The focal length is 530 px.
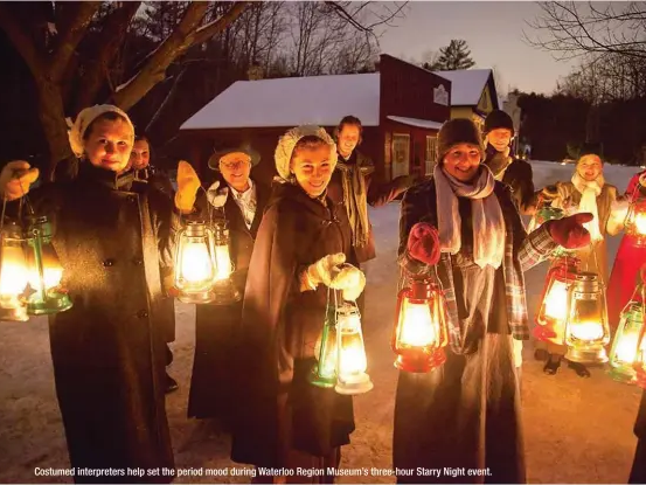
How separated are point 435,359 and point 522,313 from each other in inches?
29.0

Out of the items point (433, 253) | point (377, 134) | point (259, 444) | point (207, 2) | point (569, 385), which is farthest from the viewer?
point (377, 134)

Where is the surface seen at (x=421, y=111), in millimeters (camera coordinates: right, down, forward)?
(4638, -6182, 25202)

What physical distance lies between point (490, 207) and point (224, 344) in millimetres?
2401

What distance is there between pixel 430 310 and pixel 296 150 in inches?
50.1

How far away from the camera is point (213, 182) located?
4286 millimetres

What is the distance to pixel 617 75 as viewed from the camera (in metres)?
7.29

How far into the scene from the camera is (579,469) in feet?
12.8

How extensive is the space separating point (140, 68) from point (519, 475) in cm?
793

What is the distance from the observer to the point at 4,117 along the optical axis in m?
22.5

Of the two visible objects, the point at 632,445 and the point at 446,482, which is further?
the point at 632,445

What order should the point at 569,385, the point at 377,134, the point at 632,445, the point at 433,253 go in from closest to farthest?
the point at 433,253 < the point at 632,445 < the point at 569,385 < the point at 377,134

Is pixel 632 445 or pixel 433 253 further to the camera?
pixel 632 445

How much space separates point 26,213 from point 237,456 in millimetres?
1878

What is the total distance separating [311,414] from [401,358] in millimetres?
779

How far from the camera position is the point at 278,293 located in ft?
10.4

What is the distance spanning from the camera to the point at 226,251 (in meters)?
3.45

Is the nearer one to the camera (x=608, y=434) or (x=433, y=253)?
(x=433, y=253)

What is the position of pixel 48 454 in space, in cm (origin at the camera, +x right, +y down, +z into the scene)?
(-211, 163, 415)

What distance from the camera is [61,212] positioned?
305cm

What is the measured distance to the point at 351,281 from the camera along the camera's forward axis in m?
2.85

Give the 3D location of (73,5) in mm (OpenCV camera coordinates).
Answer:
(-3417, -3243, 7362)

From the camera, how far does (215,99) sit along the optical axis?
2429 centimetres
